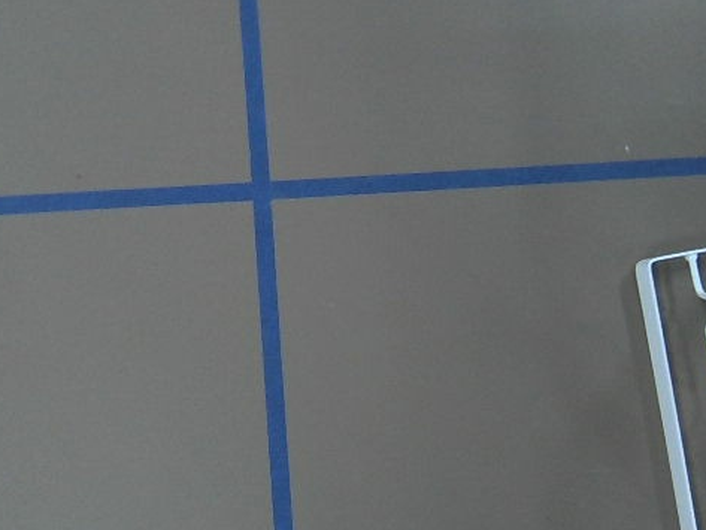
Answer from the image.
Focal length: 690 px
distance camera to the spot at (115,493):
0.35 meters
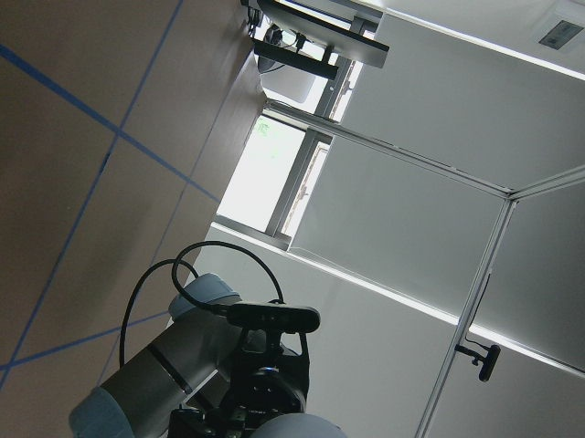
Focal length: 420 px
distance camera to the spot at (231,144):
1.26 meters
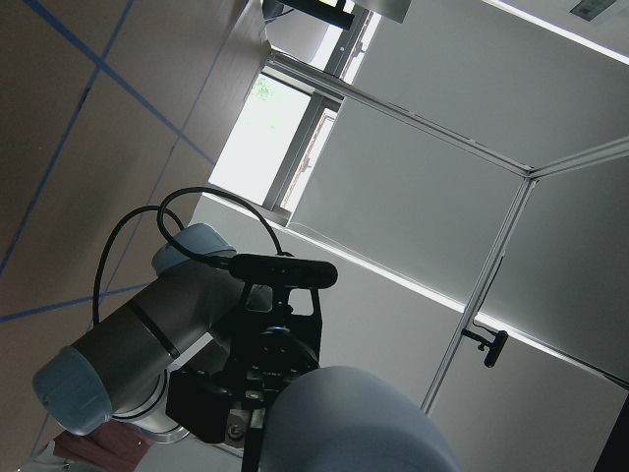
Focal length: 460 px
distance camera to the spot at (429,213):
2.15 meters
